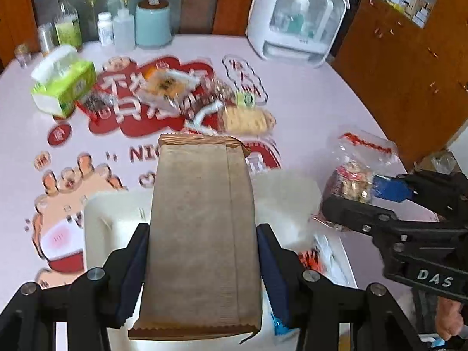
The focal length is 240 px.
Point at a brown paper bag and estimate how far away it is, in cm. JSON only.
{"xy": [202, 290], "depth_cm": 9.3}
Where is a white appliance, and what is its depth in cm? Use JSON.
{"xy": [297, 10], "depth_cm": 53.6}
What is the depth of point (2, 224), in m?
0.30
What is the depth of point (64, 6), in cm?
46.1
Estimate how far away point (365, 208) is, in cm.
12.2
